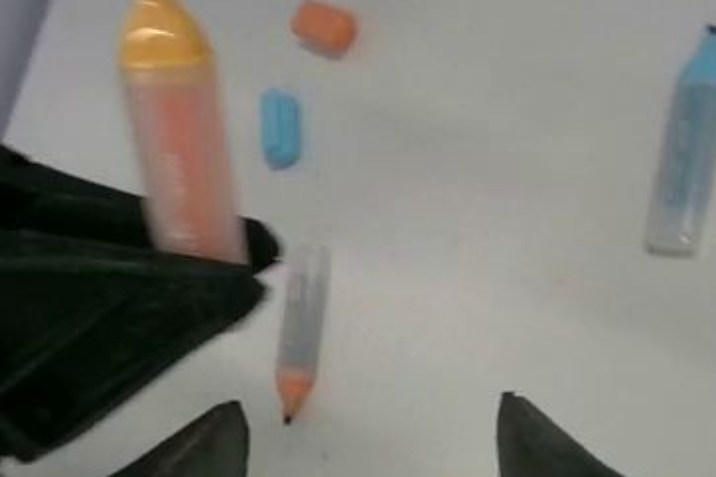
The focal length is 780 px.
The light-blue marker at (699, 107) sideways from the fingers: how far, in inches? Right: 5.4 in
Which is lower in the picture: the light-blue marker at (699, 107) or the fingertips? The fingertips
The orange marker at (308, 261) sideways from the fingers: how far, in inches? Left: 1.8 in
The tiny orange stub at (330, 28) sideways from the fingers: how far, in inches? Left: 1.3 in
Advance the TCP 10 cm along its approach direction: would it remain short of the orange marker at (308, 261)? Yes
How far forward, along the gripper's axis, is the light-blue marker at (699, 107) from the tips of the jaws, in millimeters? Approximately 204 mm
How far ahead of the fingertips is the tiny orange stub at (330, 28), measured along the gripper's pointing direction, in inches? Approximately 13.5 in
